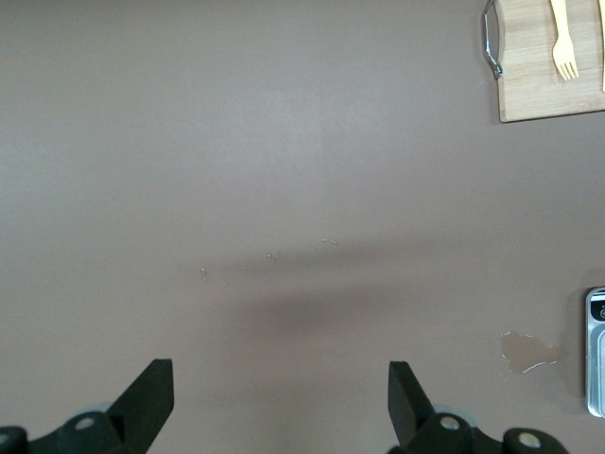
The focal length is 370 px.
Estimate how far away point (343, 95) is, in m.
0.51
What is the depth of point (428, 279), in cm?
54.8
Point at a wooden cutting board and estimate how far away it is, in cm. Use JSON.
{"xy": [532, 90], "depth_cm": 50.2}
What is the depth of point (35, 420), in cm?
59.5
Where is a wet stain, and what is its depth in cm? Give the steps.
Location: (526, 352)
Endpoints: (501, 348), (554, 363)
Size in pixels = √((554 - 501)² + (363 - 348)²) = 55 px
Actual size ≈ 8.6 cm
Depth = focal length · actual size / size in pixels = 370 · 8.6 / 55 = 57.9 cm
